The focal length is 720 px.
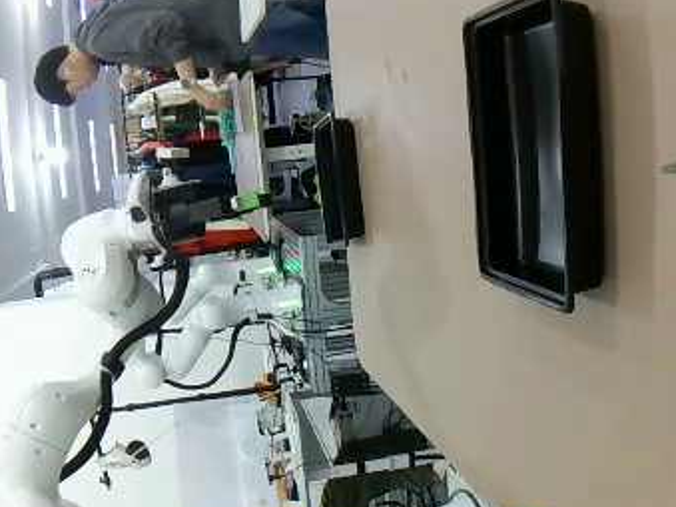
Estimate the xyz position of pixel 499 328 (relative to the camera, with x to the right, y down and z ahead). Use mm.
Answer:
(132, 59, 577)

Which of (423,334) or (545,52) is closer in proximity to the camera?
(545,52)

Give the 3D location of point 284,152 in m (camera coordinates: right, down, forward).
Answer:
(-0.188, -0.358, 2.536)

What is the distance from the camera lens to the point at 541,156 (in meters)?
0.475

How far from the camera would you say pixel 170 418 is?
2.944m

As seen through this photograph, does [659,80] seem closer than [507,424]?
Yes

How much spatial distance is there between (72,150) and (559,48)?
6967mm

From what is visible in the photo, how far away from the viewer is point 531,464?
0.529 m

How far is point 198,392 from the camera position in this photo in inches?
117.16

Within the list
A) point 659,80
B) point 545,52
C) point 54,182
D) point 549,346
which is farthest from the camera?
point 54,182

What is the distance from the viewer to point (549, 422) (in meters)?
0.495

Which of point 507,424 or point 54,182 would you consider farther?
point 54,182

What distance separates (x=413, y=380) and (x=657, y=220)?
0.511 metres

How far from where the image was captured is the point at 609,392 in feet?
1.357

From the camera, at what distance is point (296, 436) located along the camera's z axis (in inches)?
104.45

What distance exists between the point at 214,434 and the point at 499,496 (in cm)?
231.5

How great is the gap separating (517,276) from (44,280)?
15.497ft

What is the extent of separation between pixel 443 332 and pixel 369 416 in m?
2.610

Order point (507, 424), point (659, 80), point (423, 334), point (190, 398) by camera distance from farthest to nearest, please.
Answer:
point (190, 398)
point (423, 334)
point (507, 424)
point (659, 80)

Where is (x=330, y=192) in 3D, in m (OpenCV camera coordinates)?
(-0.011, -0.087, 1.021)

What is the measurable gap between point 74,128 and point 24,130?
1664 mm

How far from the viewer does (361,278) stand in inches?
40.71

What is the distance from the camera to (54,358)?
13.186 feet
